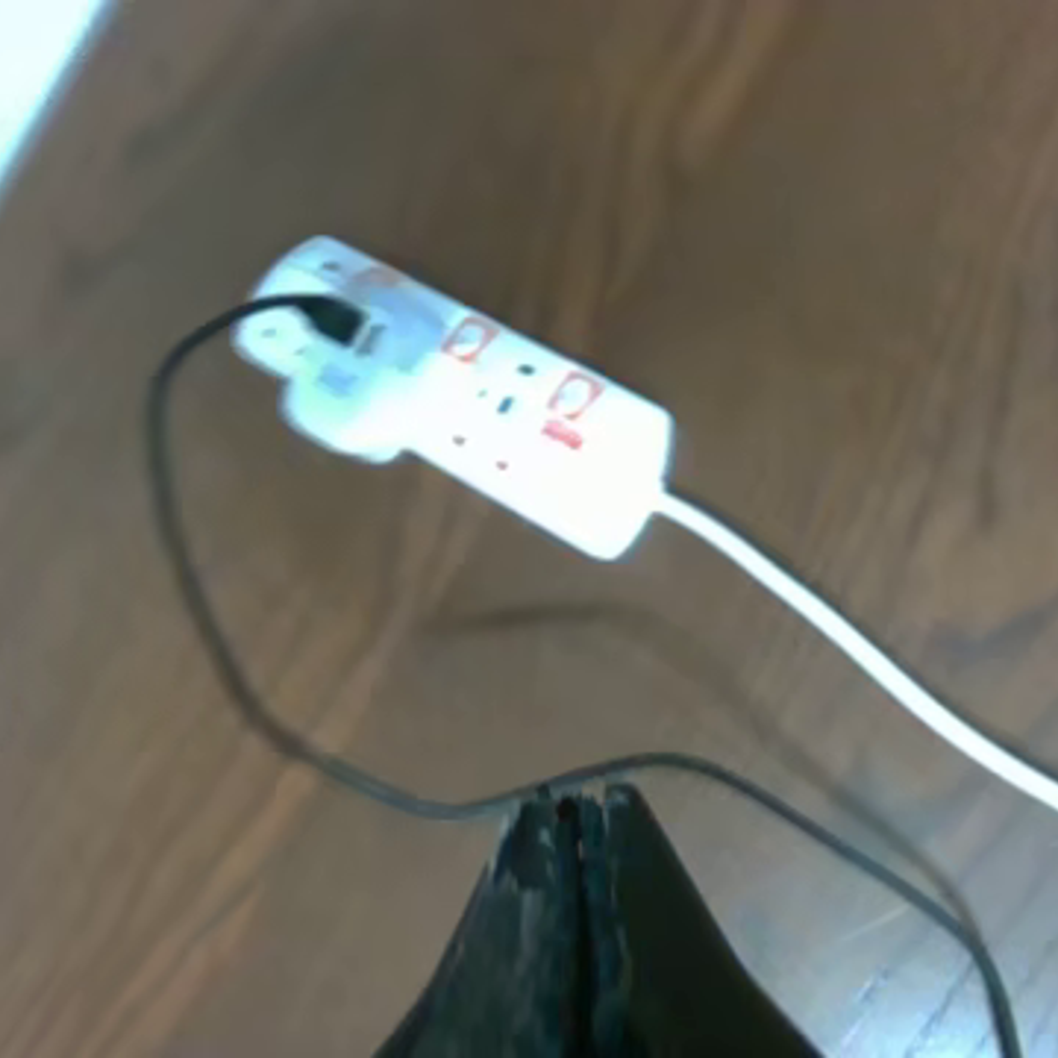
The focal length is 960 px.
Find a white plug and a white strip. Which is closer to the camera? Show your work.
White plug: at (436, 386), depth ≈ 40.6 cm
White strip: at (1012, 768), depth ≈ 35.0 cm
Comparison: 35.0 < 40.6
Closer to the camera: white strip
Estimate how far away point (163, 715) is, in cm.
45.3
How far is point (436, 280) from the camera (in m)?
0.444
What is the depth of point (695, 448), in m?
0.399
